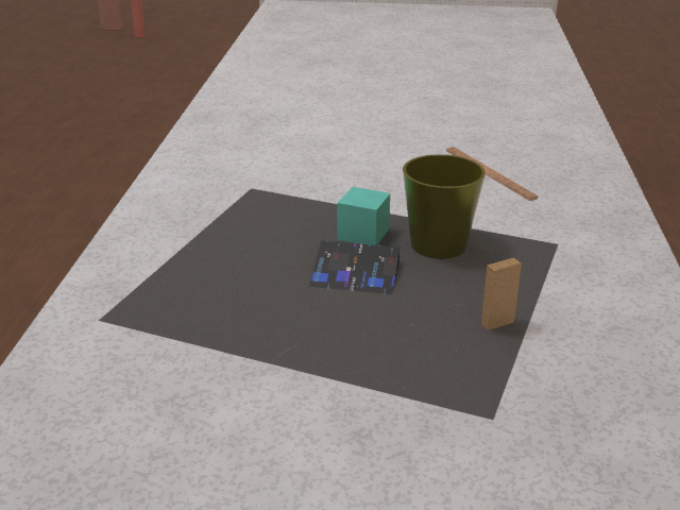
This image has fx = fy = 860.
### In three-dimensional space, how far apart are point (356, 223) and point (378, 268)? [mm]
70 millimeters

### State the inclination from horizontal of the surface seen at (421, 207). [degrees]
82 deg

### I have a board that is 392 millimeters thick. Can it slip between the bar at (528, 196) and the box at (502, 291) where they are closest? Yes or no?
no

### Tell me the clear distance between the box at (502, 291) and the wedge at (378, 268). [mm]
92 millimeters

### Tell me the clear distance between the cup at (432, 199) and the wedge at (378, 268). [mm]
24 millimeters

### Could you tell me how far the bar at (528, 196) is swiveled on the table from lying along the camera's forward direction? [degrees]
29 deg

